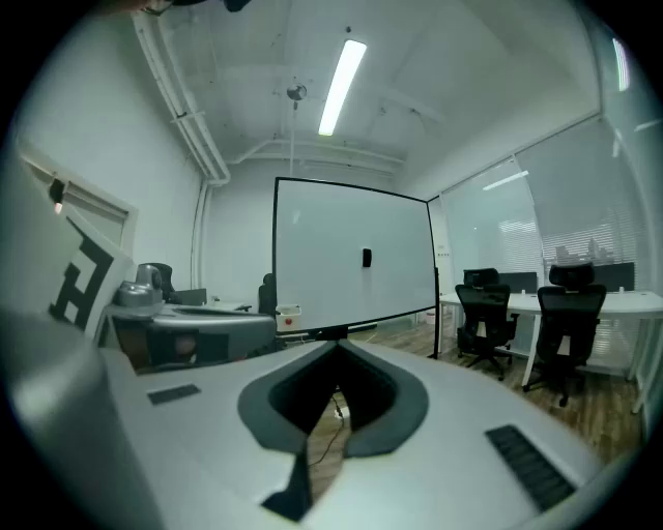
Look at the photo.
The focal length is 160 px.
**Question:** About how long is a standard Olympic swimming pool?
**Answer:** 50 metres

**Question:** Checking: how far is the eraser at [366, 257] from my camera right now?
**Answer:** Depth: 0.93 m.

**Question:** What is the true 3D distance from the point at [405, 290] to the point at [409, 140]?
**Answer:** ~3.11 m

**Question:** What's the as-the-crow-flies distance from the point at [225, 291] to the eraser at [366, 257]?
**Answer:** Somewhere around 2.58 m.

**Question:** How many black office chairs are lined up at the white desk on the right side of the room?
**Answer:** There are two black office chairs at that desk.

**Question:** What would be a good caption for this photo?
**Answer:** A gripper's-eye view of a quiet office with a whiteboard.

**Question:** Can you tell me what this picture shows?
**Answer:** It's a wide, fisheye view of a white-walled office with a framed whiteboard in the middle, desks and black chairs to the right, and pale robot or gripper parts in the foreground.

